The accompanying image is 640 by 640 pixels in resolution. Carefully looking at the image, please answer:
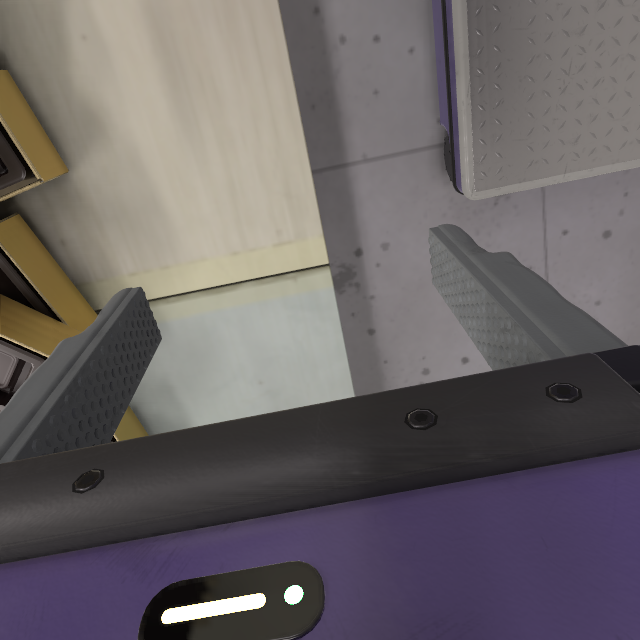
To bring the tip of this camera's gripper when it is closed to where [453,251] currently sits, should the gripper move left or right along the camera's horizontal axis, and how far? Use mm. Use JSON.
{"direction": "right", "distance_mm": 55}

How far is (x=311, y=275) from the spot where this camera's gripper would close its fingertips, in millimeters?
142

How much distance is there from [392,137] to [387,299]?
0.376 m

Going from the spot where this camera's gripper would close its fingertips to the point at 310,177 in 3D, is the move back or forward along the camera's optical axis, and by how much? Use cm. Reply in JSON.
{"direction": "forward", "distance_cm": 11.2}

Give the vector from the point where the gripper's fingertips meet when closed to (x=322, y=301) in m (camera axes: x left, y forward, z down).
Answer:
(-0.014, 0.151, 0.000)

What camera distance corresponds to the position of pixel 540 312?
0.353 feet

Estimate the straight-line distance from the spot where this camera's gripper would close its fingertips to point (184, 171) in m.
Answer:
0.150

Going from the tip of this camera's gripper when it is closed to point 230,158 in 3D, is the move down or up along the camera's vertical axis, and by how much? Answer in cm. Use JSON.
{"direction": "up", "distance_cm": 8.5}

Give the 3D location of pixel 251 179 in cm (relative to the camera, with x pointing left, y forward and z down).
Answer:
(4.3, 29.5, -8.8)

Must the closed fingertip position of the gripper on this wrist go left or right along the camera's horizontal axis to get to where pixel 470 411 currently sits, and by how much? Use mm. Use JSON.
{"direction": "right", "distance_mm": 34}

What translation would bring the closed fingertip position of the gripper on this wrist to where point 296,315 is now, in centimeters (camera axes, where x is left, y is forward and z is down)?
(0.5, 15.5, 1.0)

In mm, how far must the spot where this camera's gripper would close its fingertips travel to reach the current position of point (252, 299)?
151

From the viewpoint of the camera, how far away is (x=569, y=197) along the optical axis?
1077 mm

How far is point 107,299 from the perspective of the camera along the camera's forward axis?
0.326 metres

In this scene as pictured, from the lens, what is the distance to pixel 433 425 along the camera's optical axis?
6.7 centimetres

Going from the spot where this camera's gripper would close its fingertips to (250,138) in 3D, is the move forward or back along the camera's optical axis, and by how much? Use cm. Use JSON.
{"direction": "forward", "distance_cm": 9.9}

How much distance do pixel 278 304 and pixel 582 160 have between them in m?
0.775

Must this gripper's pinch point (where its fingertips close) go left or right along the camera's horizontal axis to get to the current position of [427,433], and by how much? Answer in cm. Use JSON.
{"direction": "right", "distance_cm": 2.7}

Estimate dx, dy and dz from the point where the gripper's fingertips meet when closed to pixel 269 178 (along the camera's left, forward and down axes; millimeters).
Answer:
(20, 110, -75)

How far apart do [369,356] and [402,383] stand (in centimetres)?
13.0
